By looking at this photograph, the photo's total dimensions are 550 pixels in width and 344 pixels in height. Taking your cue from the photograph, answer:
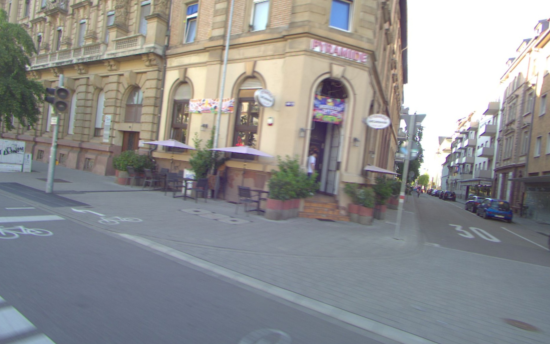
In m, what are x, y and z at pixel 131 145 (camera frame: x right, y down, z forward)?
(-8.05, -1.42, 17.38)

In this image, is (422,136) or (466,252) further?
(422,136)

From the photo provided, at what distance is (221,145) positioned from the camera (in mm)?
12934

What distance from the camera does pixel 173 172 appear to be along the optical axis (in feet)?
47.8

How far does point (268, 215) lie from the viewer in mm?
9307

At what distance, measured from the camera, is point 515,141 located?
29.2m

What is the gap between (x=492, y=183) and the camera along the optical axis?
118ft

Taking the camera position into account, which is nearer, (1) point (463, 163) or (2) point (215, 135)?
(2) point (215, 135)

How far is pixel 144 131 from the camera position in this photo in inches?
615

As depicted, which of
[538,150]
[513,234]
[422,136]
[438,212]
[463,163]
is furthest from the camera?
[422,136]

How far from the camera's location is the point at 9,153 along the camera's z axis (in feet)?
48.1

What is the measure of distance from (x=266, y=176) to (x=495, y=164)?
3644cm

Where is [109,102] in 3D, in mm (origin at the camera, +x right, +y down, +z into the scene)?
(-9354, -3792, 17547)

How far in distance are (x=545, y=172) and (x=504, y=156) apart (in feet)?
33.2

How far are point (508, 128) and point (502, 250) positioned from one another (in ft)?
95.8

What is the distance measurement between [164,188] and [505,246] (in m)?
13.2

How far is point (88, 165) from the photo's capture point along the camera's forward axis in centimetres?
1893

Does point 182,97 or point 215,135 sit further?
point 182,97

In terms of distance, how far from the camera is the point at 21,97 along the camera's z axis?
50.1ft

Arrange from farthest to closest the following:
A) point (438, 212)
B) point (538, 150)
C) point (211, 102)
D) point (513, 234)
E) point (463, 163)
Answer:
point (463, 163), point (538, 150), point (438, 212), point (513, 234), point (211, 102)

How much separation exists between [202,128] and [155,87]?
4.08 meters

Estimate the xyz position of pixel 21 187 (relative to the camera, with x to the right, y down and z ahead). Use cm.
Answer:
(-864, 50, 1065)

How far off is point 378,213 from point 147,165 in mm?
10736
